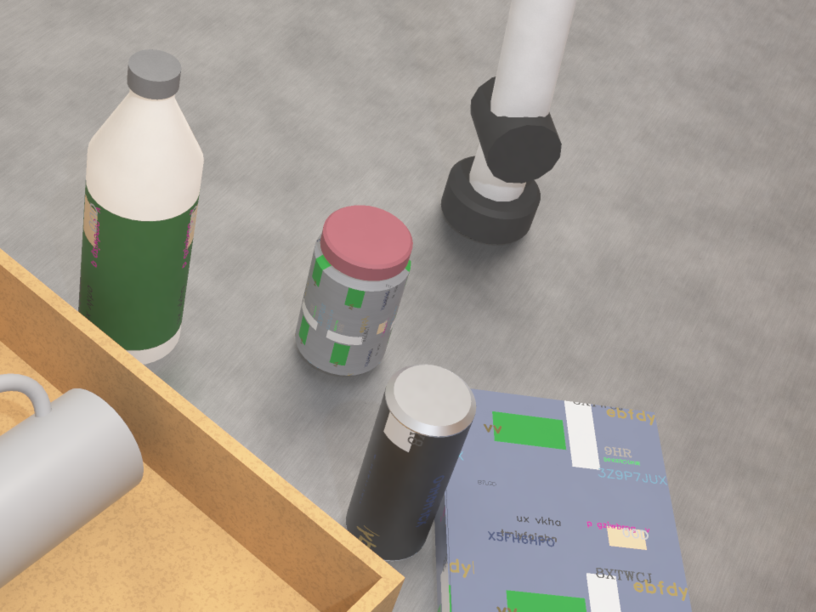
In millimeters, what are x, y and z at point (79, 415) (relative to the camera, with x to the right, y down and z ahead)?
(-189, 63, 769)

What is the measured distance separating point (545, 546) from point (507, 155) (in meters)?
0.31

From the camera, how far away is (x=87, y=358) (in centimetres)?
82.2

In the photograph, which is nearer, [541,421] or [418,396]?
[418,396]

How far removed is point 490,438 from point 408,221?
0.24 m

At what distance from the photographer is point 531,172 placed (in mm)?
1015

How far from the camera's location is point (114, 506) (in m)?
0.81

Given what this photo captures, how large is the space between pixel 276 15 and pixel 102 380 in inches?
19.88

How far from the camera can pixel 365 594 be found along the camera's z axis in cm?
72.5

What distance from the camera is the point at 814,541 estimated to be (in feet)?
3.02

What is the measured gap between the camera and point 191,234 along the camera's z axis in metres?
0.85

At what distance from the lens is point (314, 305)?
35.14 inches

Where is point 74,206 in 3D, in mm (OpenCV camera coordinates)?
(-248, -74, 991)

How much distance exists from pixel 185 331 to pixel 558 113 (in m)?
0.44

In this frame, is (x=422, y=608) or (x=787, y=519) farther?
(x=787, y=519)

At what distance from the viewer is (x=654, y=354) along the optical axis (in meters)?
1.01

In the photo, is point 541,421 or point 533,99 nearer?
point 541,421

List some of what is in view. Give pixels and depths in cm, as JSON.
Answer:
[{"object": "bottle", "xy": [141, 212], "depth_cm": 79.9}, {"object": "jar", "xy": [354, 290], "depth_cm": 86.5}]
